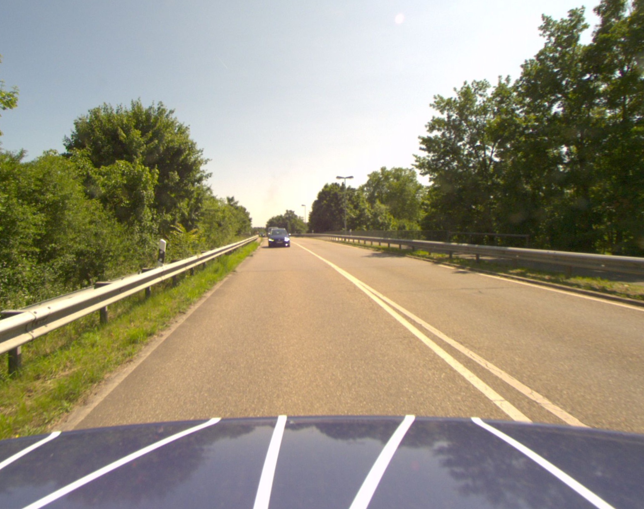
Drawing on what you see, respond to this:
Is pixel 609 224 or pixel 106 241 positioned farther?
pixel 609 224

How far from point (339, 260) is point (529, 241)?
8428mm

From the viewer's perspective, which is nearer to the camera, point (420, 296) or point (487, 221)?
point (420, 296)

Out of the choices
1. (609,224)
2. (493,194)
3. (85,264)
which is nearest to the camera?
(85,264)

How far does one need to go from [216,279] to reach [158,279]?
12.8ft

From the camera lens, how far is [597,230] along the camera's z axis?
51.3 feet

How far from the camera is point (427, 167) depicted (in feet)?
80.9

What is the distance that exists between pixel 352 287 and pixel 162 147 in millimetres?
9242

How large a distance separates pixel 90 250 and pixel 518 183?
18.5 metres

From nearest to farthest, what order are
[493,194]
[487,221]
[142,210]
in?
[142,210]
[493,194]
[487,221]

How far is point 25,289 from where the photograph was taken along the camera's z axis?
5.32 m

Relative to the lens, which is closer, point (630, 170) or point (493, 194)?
point (630, 170)

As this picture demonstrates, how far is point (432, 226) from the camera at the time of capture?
29.3 meters

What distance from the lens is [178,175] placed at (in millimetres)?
14887

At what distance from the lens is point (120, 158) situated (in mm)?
13703

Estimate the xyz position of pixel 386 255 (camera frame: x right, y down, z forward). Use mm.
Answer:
(3372, -9, 21209)

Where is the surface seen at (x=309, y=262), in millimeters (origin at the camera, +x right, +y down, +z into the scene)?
(-731, 355, 18598)

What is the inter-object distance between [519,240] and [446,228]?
9657 millimetres

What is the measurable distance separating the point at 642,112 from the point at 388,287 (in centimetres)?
1182

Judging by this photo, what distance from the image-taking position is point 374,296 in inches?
368

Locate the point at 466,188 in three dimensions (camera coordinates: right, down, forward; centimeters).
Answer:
(798, -375, 2211)

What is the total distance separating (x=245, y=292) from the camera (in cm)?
974

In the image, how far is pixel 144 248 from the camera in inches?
440
